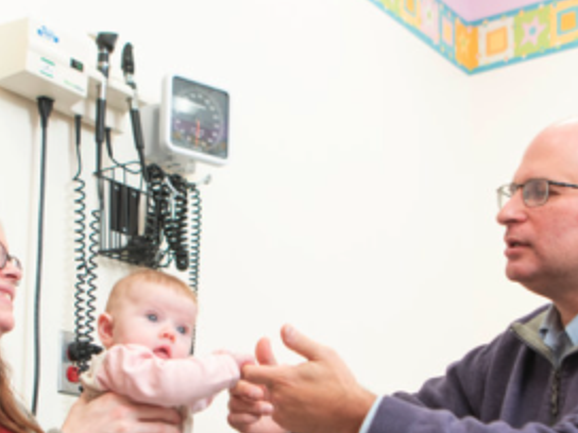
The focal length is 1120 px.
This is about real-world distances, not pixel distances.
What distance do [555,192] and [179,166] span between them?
3.83 ft

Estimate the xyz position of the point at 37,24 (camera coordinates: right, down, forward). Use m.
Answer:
(-0.56, -0.43, 2.48)

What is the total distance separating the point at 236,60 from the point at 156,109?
57 centimetres

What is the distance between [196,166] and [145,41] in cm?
36

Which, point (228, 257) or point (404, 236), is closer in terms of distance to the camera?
point (228, 257)

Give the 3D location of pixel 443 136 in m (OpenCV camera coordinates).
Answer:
(0.61, -0.32, 4.56)

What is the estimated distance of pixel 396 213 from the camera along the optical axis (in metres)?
4.12

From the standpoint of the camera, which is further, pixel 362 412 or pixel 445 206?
pixel 445 206

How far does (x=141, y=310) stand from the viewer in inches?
75.7

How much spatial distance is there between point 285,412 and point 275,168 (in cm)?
178

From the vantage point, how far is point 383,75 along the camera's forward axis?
4.18m

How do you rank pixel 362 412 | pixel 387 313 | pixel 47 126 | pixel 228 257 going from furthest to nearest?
pixel 387 313 → pixel 228 257 → pixel 47 126 → pixel 362 412

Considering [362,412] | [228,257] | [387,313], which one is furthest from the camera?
[387,313]

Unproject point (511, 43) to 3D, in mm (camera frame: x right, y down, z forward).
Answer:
(920, -720, 4753)

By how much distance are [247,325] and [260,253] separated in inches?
9.1

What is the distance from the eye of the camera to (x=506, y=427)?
1.57 meters

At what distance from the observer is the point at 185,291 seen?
6.49 ft

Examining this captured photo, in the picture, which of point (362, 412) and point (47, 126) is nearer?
point (362, 412)

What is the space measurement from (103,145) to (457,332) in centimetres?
213

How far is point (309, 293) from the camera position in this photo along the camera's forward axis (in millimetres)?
3519

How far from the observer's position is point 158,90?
9.71ft

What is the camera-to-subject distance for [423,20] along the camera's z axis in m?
4.52

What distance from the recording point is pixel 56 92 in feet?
8.37
